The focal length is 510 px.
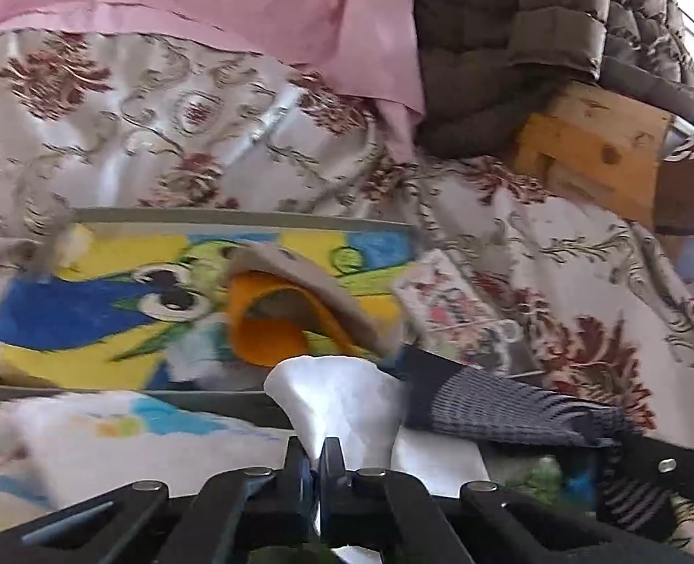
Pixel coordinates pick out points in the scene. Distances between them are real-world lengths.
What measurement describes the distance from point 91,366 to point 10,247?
0.554 ft

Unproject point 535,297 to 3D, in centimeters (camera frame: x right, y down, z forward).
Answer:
(15.8, 1.1, 40.7)

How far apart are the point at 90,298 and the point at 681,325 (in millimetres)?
479

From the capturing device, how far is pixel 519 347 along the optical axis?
0.34 metres

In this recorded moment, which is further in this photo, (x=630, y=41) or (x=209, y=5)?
(x=209, y=5)

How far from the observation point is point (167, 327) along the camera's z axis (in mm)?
351

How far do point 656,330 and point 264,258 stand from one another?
30.3 cm

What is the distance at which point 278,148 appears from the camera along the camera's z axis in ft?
1.87

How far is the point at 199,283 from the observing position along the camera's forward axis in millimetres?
411

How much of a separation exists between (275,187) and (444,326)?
11.72 inches

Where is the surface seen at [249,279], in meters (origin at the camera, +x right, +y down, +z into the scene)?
(-0.054, -0.002, 0.277)

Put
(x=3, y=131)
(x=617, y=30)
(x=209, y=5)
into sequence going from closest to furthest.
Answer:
1. (x=3, y=131)
2. (x=617, y=30)
3. (x=209, y=5)

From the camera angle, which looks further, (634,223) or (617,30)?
(617,30)

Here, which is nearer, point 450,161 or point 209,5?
point 450,161

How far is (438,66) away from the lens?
0.72 metres

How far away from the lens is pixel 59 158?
44.9cm

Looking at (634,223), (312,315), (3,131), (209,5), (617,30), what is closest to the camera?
(312,315)

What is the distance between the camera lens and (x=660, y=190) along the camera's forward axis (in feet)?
1.62

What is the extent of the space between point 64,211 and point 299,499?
43.0cm

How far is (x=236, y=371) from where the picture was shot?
0.27m

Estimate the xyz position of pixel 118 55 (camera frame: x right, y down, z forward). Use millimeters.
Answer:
(-291, -304, 570)

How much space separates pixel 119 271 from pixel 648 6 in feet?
3.04

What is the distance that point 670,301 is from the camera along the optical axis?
1.272 feet
